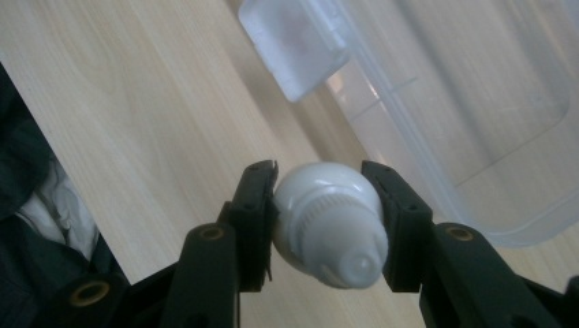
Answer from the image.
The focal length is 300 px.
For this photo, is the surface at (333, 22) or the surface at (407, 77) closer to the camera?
surface at (333, 22)
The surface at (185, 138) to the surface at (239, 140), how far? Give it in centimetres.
4.3
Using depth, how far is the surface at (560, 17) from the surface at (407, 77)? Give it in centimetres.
14.0
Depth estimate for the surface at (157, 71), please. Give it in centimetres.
23.4
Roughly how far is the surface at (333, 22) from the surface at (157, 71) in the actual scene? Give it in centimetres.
15.6
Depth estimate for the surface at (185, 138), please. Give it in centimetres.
23.5
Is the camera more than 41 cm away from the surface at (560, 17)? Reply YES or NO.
NO.
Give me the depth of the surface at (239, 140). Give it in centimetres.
23.7
